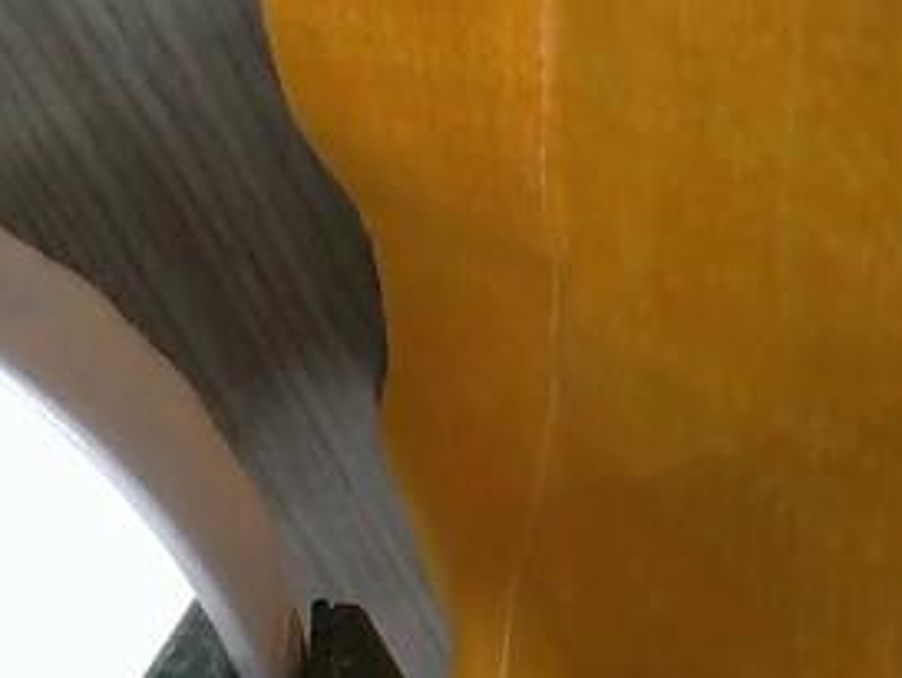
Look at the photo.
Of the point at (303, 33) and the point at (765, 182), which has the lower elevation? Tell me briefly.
Of the point at (303, 33) and the point at (765, 182), the point at (303, 33) is lower.
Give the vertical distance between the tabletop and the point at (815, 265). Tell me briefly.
Relative to the tabletop, the height of the point at (815, 265) is 3.6 inches.
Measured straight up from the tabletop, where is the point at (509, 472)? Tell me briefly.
Measured up from the tabletop, the point at (509, 472) is at 1.5 inches.
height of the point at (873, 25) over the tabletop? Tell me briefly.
The point at (873, 25) is 3.6 inches above the tabletop.
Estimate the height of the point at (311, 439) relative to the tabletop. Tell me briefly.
Measured up from the tabletop, the point at (311, 439) is at 0.0 inches.
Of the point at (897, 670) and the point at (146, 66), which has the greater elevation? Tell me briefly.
The one that's higher is the point at (897, 670).
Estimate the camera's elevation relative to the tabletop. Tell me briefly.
The lens's height over the tabletop is 6.9 inches.
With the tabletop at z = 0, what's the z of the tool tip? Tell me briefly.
The tool tip's height over the tabletop is 2.0 inches.
